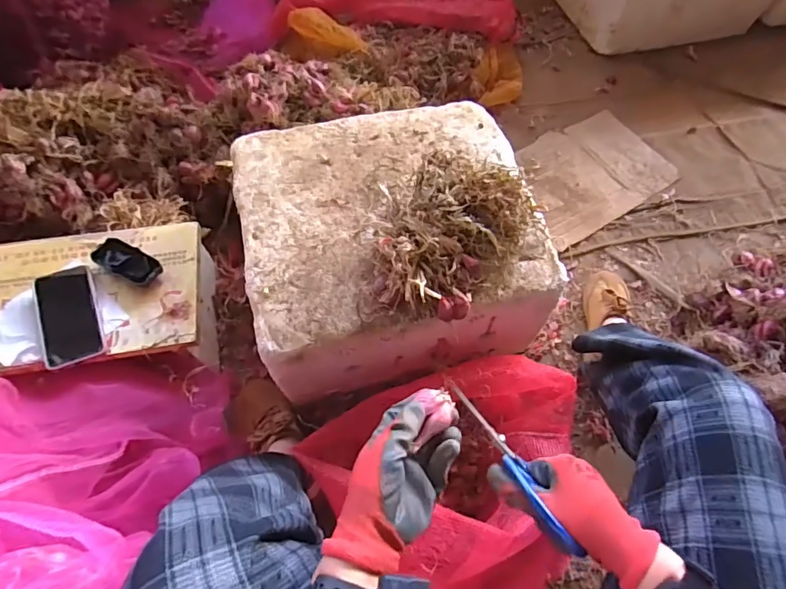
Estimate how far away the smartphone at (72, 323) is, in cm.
69.0
